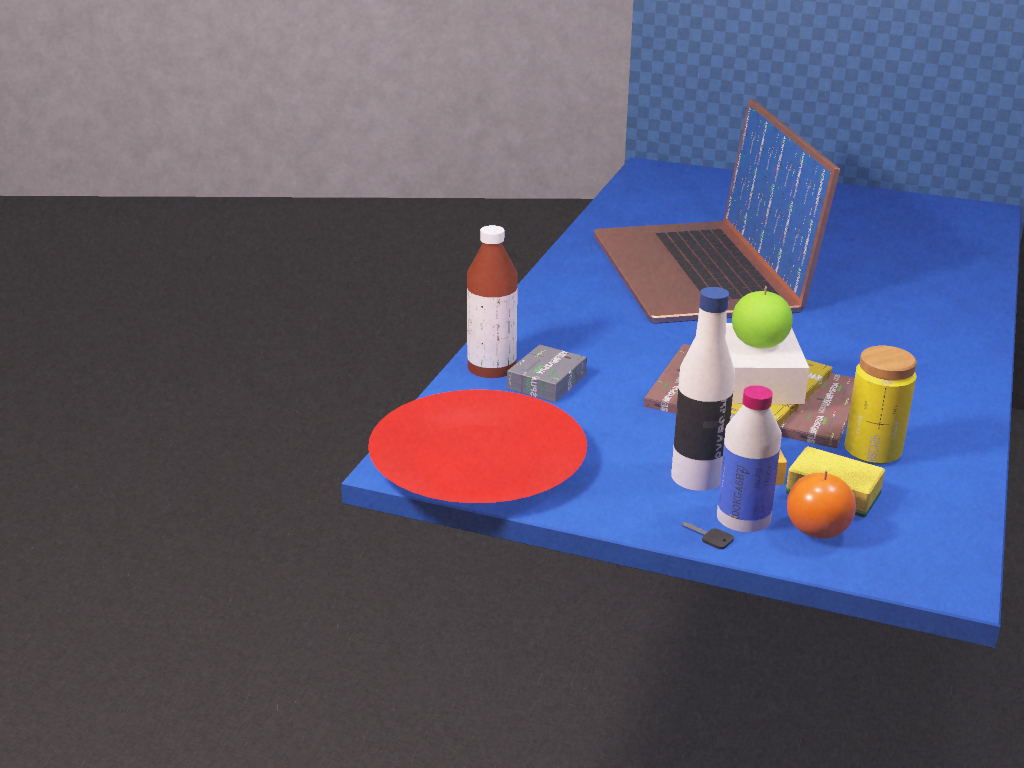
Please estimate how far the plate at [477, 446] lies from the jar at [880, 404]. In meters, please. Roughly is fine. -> 0.5
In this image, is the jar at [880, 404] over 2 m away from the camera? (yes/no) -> no
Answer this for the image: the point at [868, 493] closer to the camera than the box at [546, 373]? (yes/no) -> yes
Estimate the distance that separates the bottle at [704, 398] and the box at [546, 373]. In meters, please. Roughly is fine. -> 0.3
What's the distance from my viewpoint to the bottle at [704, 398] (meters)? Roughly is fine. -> 1.4
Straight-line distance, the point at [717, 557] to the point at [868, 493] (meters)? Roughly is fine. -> 0.2
